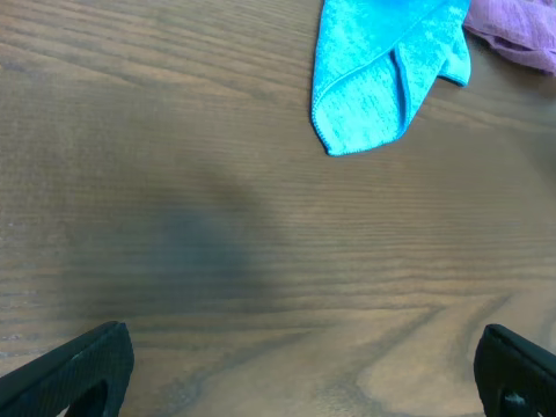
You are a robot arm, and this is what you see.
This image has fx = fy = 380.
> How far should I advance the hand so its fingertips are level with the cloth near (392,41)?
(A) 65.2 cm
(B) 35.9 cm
(B)
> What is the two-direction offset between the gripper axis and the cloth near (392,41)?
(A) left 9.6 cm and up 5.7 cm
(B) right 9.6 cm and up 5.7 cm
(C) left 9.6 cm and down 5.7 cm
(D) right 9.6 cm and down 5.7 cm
(B)
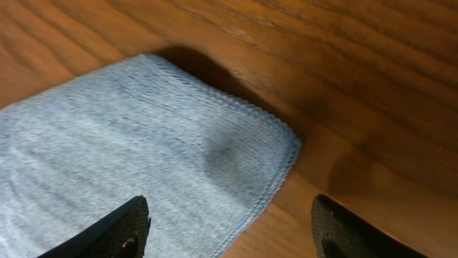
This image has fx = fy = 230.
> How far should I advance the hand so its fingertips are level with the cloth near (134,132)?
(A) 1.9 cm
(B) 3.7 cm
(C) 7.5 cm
(B)
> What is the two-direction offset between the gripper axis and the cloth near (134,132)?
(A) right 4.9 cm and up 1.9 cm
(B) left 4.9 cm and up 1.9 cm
(B)
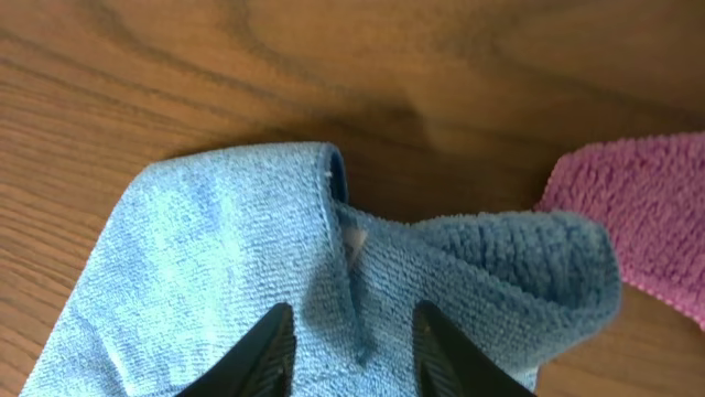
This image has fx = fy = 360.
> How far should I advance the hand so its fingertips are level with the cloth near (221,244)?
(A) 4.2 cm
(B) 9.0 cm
(A)
